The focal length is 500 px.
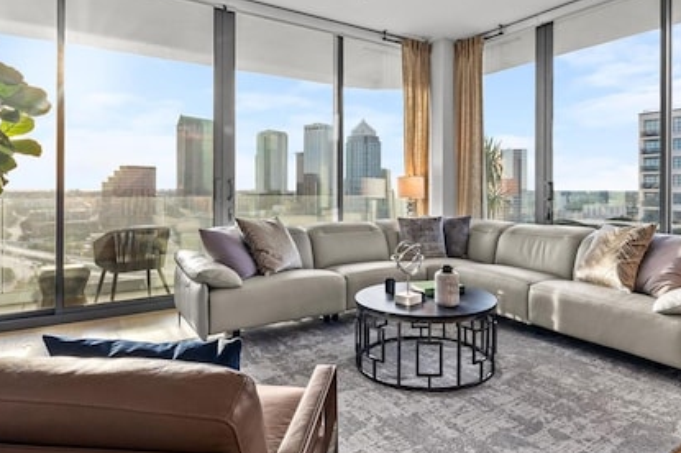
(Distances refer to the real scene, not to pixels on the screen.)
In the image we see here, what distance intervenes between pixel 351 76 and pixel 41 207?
3196mm

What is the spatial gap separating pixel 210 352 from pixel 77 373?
0.50 meters

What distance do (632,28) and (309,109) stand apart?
10.4ft

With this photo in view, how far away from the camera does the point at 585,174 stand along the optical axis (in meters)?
4.47

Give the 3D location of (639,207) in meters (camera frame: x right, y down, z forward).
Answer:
(2.57, -0.16, 4.00)

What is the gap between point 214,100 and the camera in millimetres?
4704

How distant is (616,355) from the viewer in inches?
122

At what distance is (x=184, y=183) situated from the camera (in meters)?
4.62

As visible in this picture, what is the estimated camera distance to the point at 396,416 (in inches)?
95.5

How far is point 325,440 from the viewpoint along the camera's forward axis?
1.58 m

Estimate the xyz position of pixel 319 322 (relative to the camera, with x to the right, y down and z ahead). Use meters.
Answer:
(-0.15, 0.76, 4.09)

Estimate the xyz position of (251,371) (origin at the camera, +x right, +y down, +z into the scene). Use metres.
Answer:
(-0.51, 0.85, 3.06)

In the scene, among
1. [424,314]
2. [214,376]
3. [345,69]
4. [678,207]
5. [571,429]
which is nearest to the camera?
[214,376]

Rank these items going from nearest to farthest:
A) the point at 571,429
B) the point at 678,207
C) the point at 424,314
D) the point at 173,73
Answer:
the point at 571,429 → the point at 424,314 → the point at 678,207 → the point at 173,73

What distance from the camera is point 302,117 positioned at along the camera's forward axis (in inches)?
206

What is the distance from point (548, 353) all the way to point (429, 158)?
127 inches

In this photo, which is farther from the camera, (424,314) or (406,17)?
(406,17)

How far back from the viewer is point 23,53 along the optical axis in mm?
4006

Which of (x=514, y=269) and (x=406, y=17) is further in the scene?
(x=406, y=17)

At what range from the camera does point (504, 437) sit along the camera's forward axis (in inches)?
86.3

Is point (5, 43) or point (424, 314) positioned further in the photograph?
point (5, 43)

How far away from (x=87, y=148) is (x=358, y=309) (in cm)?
271

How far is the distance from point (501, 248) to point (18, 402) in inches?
162
